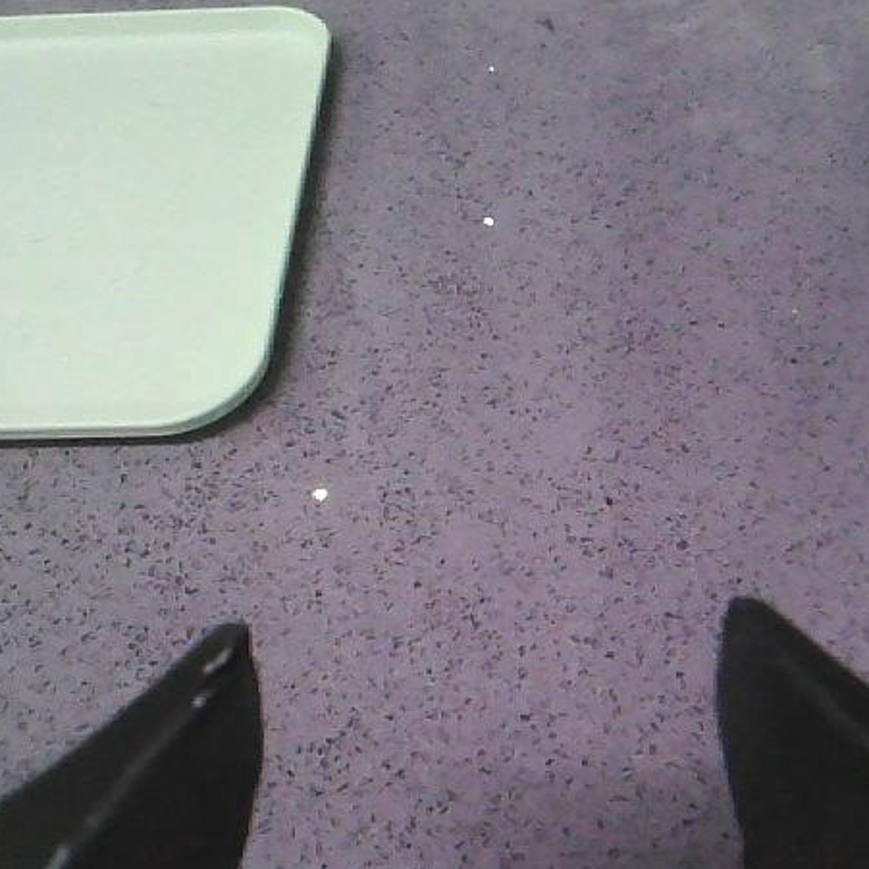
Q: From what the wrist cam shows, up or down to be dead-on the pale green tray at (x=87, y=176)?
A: up
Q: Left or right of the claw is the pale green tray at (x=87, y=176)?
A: left
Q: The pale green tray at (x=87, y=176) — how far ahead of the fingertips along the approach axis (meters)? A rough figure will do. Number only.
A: 0.33
